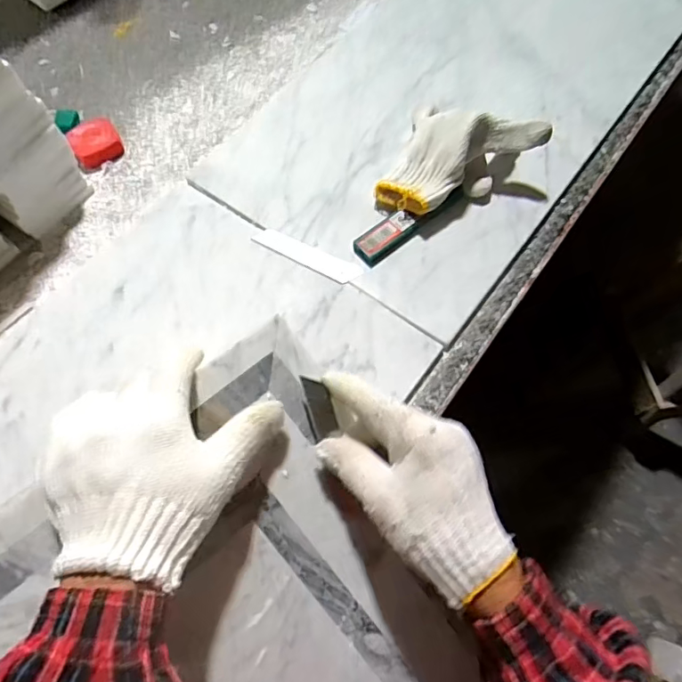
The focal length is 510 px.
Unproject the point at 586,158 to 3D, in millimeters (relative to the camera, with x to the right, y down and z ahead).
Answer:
(238, -177, 496)

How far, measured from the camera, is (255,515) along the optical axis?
1.109 feet

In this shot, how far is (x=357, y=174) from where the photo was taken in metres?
0.50

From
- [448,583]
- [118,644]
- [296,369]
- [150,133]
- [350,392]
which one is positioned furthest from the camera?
[150,133]

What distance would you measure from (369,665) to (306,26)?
651mm

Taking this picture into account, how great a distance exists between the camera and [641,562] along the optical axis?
1.07m

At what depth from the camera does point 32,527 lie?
0.978 feet

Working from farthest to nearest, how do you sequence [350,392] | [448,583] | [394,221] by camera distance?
1. [394,221]
2. [350,392]
3. [448,583]

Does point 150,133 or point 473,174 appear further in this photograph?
point 150,133

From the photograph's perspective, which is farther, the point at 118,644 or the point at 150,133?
the point at 150,133

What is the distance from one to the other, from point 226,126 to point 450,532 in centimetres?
45.8

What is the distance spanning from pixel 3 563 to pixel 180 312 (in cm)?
21.9

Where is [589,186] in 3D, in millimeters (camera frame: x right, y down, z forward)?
(243, -151, 499)

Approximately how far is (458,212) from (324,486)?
0.28 m

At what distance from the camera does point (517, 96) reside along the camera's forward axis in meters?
0.53

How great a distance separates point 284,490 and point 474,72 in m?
0.48

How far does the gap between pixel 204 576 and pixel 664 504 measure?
1.13m

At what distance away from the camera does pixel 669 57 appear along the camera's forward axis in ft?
1.88

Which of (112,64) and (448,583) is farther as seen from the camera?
(112,64)

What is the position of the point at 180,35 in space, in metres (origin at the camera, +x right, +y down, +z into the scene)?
(-0.191, -0.364, 0.608)

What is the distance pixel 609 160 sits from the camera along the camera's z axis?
1.685 ft

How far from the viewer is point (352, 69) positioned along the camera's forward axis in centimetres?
56.2

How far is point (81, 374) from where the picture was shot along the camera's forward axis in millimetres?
418
